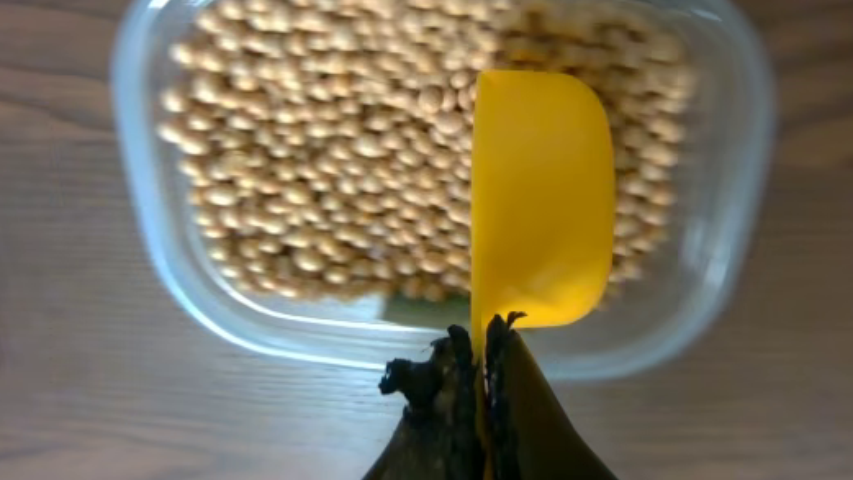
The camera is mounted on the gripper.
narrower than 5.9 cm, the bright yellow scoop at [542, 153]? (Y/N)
Y.
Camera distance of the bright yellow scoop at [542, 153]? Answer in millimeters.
Around 113 mm.
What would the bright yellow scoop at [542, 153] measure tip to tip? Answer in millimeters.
Around 56 mm.
